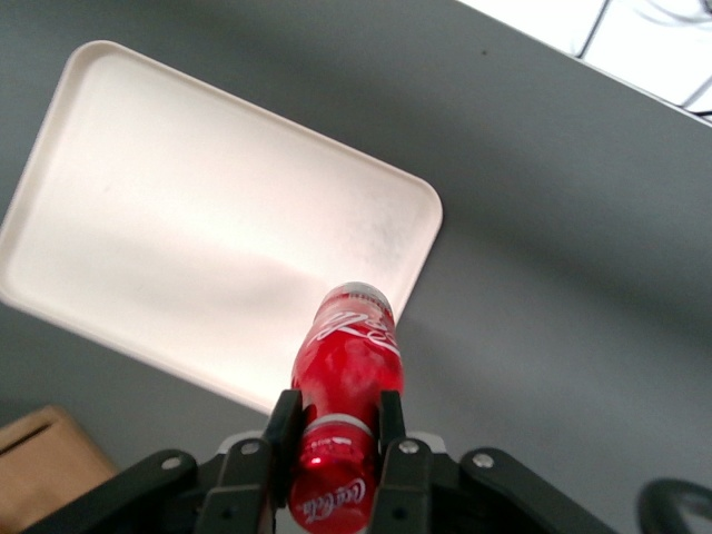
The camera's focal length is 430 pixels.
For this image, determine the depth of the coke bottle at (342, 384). 0.158 m
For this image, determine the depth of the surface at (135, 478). 0.098 m
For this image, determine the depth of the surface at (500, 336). 0.431 m
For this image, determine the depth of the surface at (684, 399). 0.439 m
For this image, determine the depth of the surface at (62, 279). 0.419 m
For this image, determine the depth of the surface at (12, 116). 0.410 m
